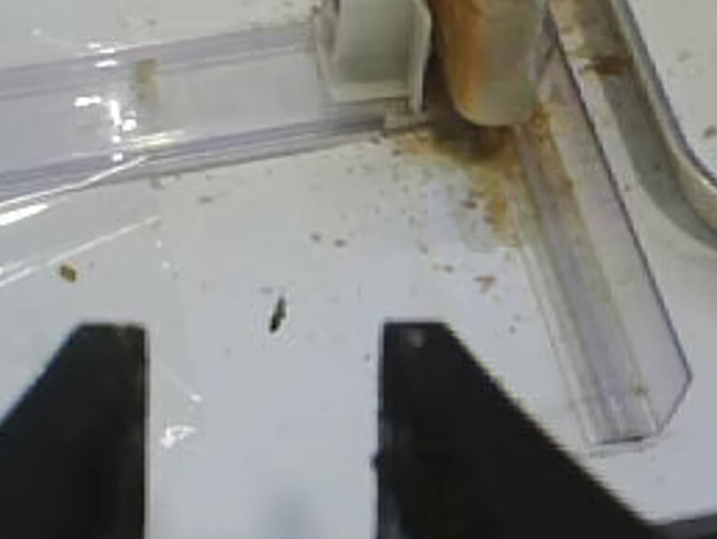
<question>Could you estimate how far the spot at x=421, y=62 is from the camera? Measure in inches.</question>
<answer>about 11.8 in</answer>
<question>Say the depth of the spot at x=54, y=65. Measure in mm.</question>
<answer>about 329 mm</answer>
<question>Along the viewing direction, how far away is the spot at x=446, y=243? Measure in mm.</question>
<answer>about 314 mm</answer>
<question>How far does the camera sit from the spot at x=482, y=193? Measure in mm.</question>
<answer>about 320 mm</answer>
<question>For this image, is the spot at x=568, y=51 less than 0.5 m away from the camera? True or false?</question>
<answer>true</answer>
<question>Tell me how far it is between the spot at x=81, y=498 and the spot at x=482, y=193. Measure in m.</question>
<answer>about 0.238 m</answer>
